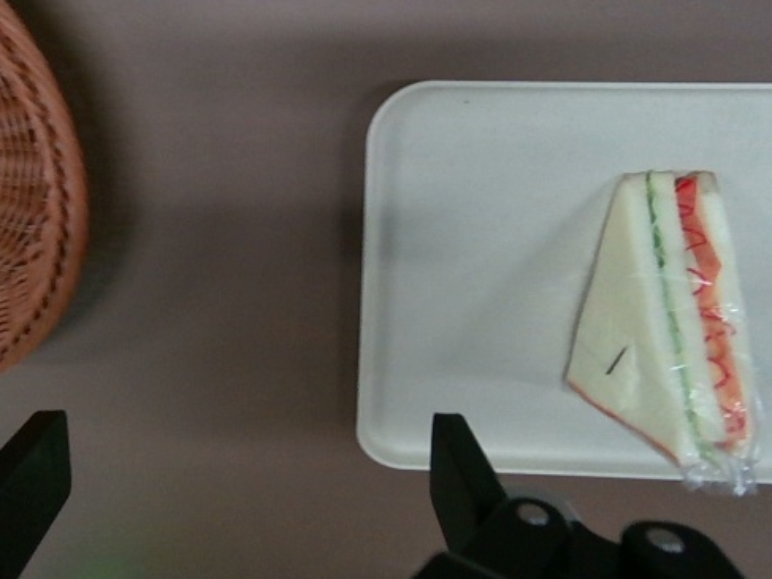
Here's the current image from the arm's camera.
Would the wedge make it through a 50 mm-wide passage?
No

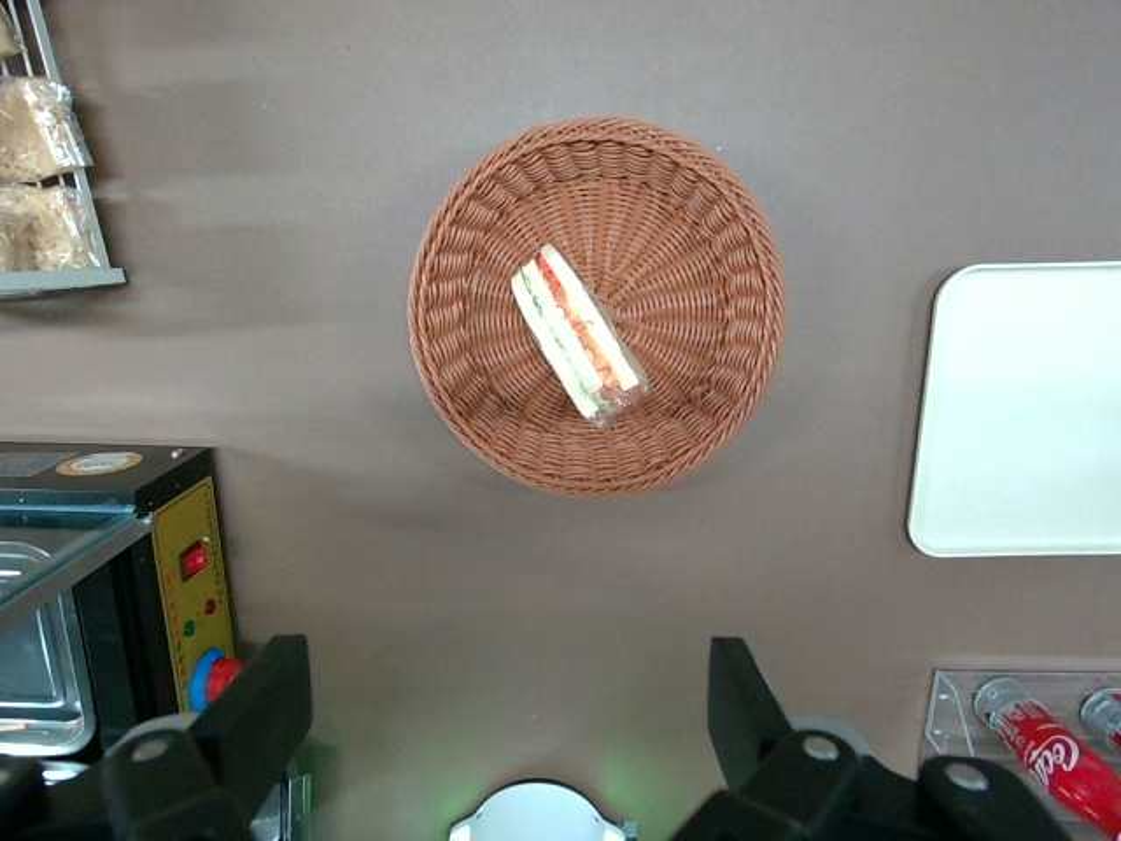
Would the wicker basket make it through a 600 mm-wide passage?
Yes

